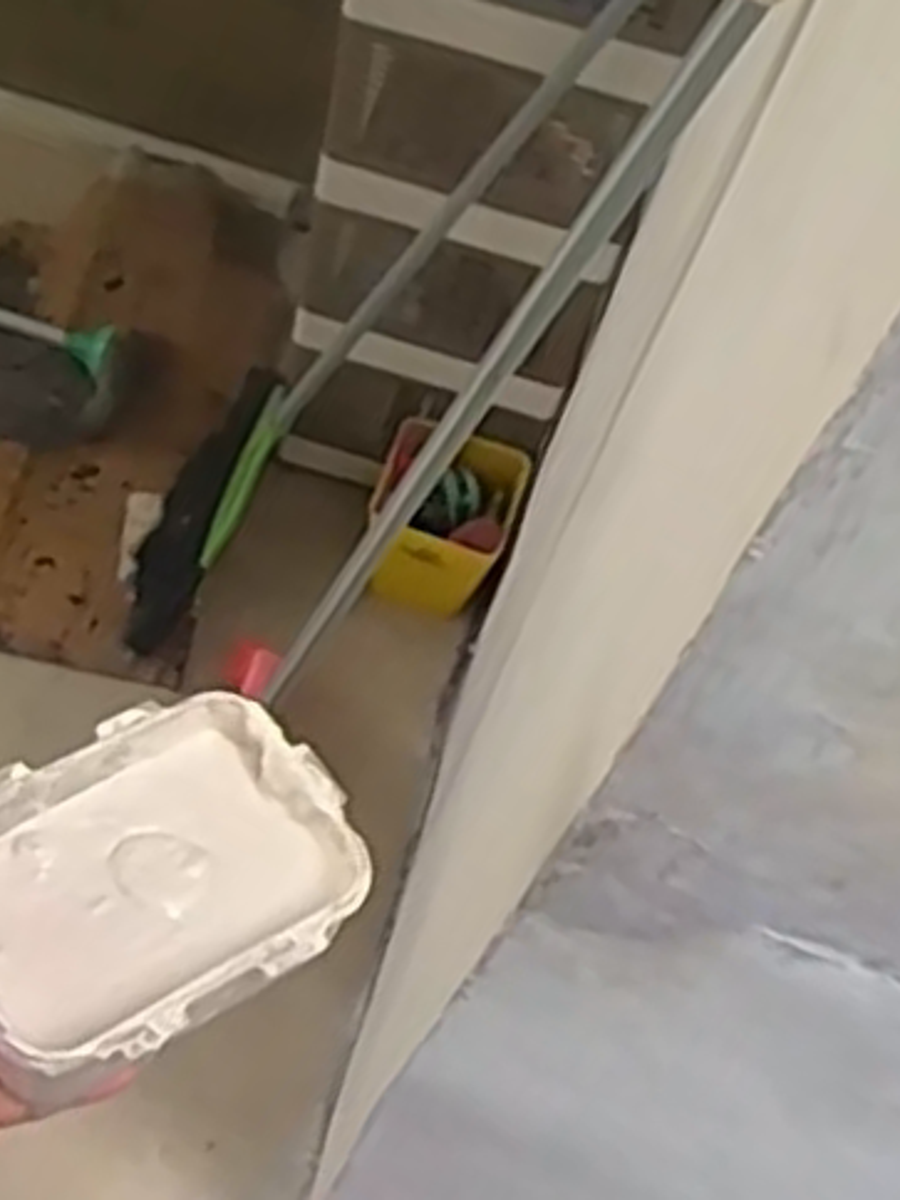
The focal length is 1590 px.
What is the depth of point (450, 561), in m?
1.640
